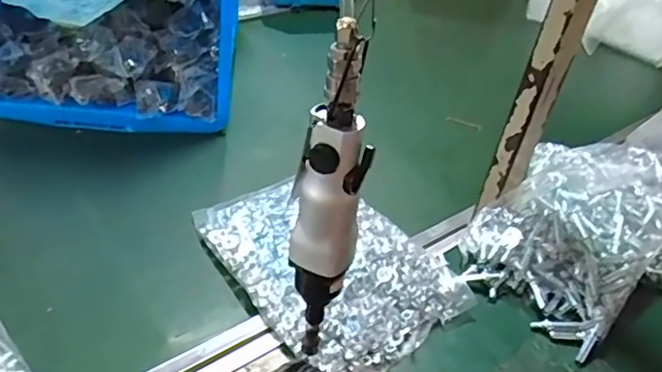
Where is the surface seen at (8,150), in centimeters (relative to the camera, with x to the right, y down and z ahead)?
(-42.3, -4.7, 75.0)

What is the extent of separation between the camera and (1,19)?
78.4cm

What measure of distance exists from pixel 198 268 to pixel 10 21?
0.459m

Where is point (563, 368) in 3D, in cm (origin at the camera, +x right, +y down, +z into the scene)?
(23.9, 18.8, 58.7)

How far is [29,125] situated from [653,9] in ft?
3.684

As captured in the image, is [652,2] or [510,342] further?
[652,2]

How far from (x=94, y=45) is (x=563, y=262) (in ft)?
2.193

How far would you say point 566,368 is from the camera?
587 mm

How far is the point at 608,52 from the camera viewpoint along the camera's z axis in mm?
1204

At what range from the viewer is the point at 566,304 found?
0.625 meters

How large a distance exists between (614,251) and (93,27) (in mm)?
725

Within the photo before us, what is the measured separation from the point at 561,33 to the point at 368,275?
0.984ft

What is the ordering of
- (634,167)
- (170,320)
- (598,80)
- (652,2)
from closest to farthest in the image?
(170,320) → (634,167) → (652,2) → (598,80)

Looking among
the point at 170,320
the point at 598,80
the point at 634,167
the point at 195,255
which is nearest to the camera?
the point at 170,320

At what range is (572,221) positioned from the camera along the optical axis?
0.645 m

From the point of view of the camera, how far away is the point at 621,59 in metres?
1.185

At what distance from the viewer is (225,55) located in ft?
2.505

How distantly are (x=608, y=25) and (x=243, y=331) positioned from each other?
41.11 inches

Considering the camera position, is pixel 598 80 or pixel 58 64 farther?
pixel 598 80

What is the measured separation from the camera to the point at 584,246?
63.5 centimetres

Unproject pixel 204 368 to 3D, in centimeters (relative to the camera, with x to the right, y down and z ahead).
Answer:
(-11.7, 16.9, 53.1)

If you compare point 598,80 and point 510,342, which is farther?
point 598,80

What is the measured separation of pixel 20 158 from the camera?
0.739 meters
